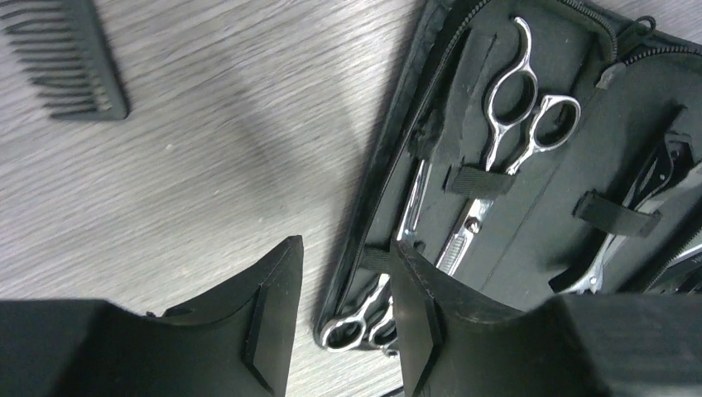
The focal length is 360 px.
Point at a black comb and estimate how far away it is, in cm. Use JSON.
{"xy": [52, 26], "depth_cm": 10.4}
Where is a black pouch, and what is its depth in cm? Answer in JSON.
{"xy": [608, 61], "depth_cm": 16.4}
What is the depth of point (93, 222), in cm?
14.0
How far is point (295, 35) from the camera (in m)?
0.126
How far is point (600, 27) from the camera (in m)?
0.154
